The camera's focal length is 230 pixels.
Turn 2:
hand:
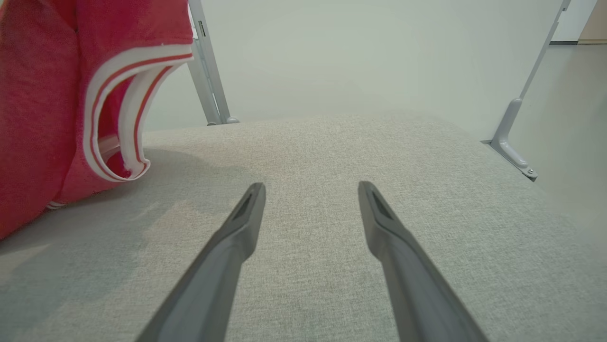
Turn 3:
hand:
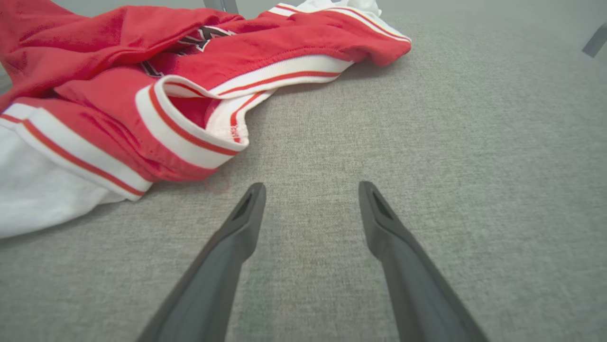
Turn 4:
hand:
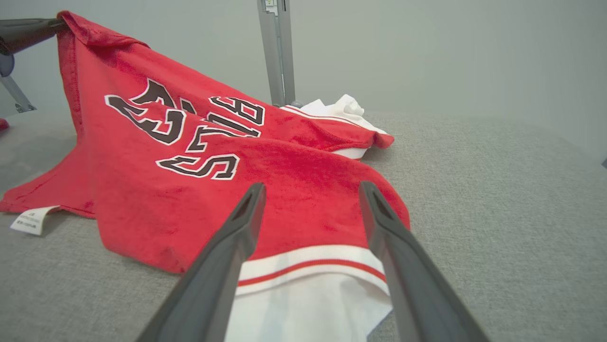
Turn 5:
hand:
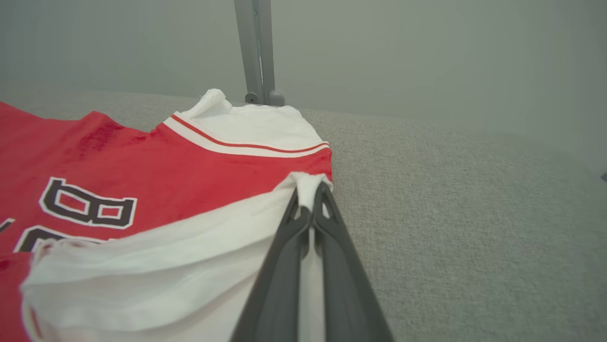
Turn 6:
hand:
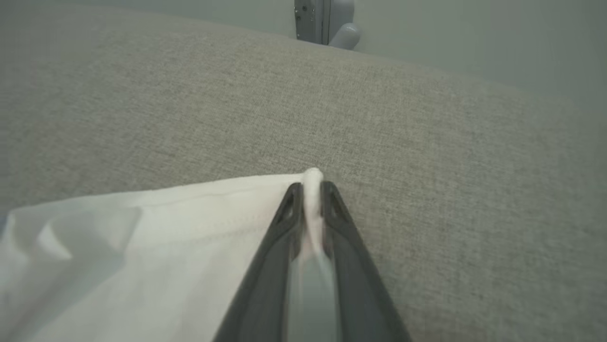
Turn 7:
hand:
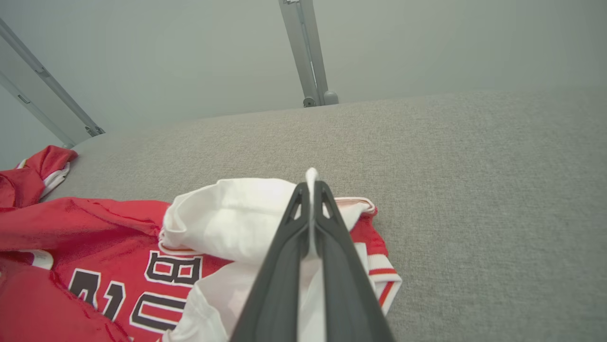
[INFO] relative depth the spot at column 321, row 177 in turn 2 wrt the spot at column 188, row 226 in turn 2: 49 mm
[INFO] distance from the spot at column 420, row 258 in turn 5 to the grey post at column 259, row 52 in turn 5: 502 mm
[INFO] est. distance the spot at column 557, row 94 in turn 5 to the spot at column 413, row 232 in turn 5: 495 mm
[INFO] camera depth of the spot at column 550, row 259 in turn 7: 142 mm
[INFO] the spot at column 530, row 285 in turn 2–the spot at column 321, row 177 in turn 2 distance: 204 mm
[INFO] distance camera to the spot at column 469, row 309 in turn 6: 78 mm
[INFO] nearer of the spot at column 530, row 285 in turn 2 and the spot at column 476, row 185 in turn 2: the spot at column 530, row 285 in turn 2
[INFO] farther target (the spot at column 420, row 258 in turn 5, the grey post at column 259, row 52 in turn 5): the grey post at column 259, row 52 in turn 5
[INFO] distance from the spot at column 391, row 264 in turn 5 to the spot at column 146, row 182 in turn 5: 182 mm
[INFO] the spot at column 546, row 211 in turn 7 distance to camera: 163 mm
